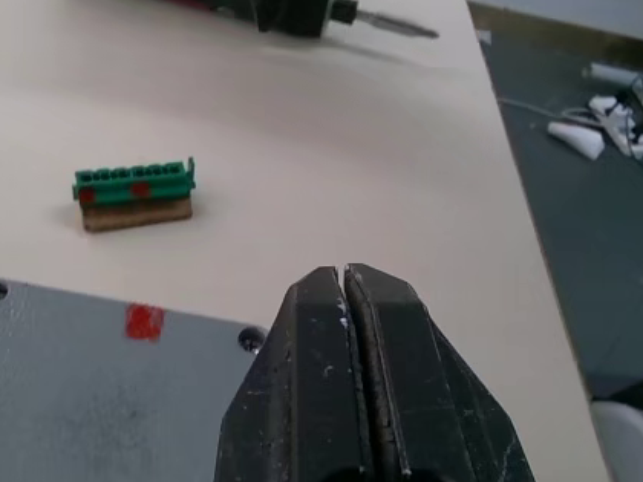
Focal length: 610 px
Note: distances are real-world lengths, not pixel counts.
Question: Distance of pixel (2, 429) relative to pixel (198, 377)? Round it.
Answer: 0.04 metres

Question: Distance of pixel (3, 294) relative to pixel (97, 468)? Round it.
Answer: 0.05 metres

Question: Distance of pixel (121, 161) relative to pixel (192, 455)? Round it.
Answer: 0.16 metres

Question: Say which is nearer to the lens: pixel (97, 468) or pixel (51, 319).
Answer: pixel (97, 468)

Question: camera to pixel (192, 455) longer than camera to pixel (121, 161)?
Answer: nope

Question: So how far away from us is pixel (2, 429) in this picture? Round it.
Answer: 0.12 metres

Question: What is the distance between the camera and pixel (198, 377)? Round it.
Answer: 0.13 metres

